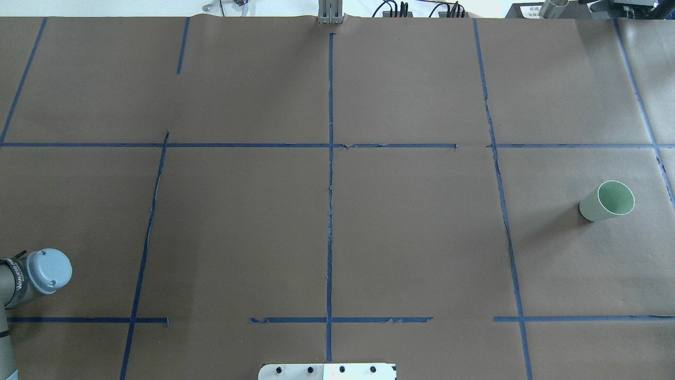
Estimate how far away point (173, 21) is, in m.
1.030
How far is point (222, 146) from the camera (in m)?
0.896
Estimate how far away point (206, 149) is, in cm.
88.9
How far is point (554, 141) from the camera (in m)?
0.903
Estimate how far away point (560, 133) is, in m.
0.916
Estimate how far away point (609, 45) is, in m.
1.017
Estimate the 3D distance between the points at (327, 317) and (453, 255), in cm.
30.5
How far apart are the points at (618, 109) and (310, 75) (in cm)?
79.9
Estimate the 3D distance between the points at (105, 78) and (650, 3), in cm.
165.0
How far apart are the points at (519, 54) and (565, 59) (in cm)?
12.1
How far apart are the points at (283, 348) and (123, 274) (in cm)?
38.0
